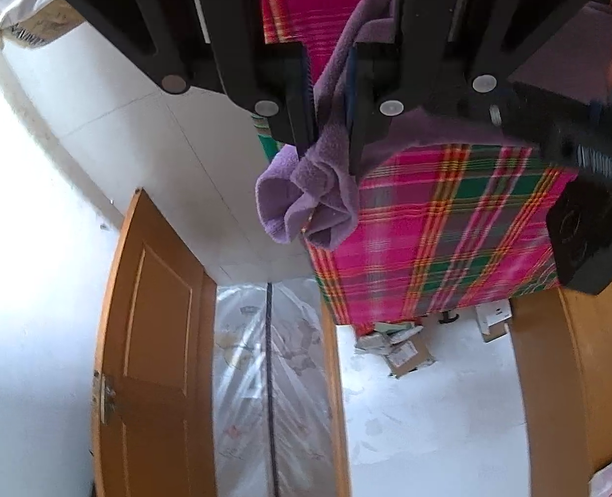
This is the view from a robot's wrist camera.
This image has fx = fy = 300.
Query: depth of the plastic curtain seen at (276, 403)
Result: Approximately 1684 mm.
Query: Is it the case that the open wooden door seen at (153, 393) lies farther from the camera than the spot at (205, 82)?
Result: Yes
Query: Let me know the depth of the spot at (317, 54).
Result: Depth: 168 mm.
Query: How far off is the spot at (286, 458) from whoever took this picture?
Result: Roughly 1489 mm.
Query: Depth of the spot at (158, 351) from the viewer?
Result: I'd say 1237 mm.
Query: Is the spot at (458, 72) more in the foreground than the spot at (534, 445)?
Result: Yes
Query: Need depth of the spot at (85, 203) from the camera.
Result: Estimated at 1126 mm.
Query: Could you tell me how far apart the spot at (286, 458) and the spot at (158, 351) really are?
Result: Around 992 mm, point to point.
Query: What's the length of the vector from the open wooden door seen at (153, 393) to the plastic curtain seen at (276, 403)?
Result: Straight line: 819 mm.
